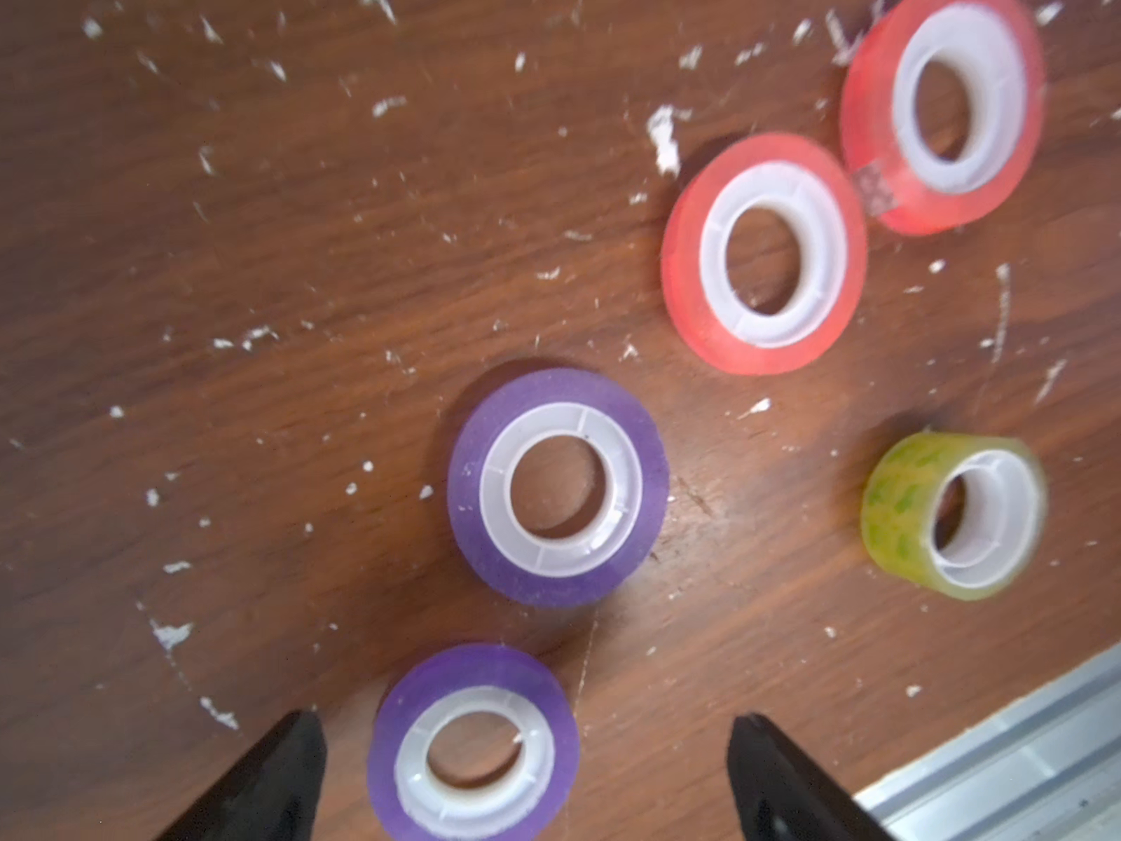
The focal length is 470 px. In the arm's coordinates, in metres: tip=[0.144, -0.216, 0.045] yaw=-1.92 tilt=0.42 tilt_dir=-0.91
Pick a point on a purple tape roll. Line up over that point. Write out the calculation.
Purple tape roll: at (474, 678)
Where the gripper would land: (507, 653)
Error right in the image ~ -0.009 m
Error up in the image ~ -0.004 m
Image right, in the arm's axes = (cos(yaw), sin(yaw)) = (cos(-1.92), sin(-1.92)) = (-0.342, -0.940)
Image up, in the arm's axes = (-sin(yaw), cos(yaw)) = (0.940, -0.342)
Move = error right * image right + error up * image up = -0.009 * (-0.342, -0.940) + (-0.004) * (0.940, -0.342) = (-0.001, 0.010) m
Goal = tip + move = (0.144, -0.216) + (-0.001, 0.010) = (0.143, -0.206) m
Distance to move = sqrt((-0.001)**2 + 0.010**2) = 0.010 m
Lined up to begin with (within 0.02 m)? 0.010 < 0.02, so yes
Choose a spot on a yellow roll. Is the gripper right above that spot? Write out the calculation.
Yellow roll: at (974, 568)
Where the gripper would land: (507, 653)
Error right in the image ~ 0.129 m
Error up in the image ~ 0.015 m
Image right, in the arm's axes = (cos(yaw), sin(yaw)) = (cos(-1.92), sin(-1.92)) = (-0.342, -0.940)
Image up, in the arm's axes = (-sin(yaw), cos(yaw)) = (0.940, -0.342)
Move = error right * image right + error up * image up = 0.129 * (-0.342, -0.940) + 0.015 * (0.940, -0.342) = (-0.030, -0.126) m
Goal = tip + move = (0.144, -0.216) + (-0.030, -0.126) = (0.114, -0.342) m
Distance to move = sqrt((-0.030)**2 + (-0.126)**2) = 0.130 m
Lined up (within 0.02 m)? 0.130 >= 0.02, so no
